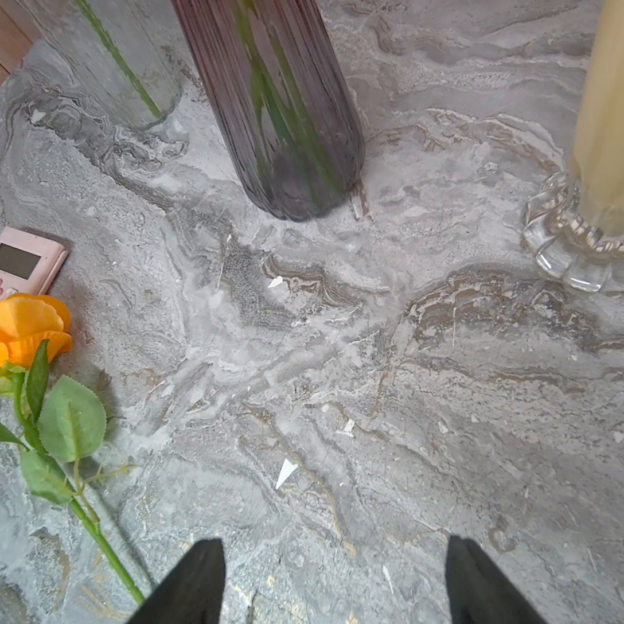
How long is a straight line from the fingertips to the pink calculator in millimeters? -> 405 mm
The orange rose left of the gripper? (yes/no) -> Yes
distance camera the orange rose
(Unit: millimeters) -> 283 mm
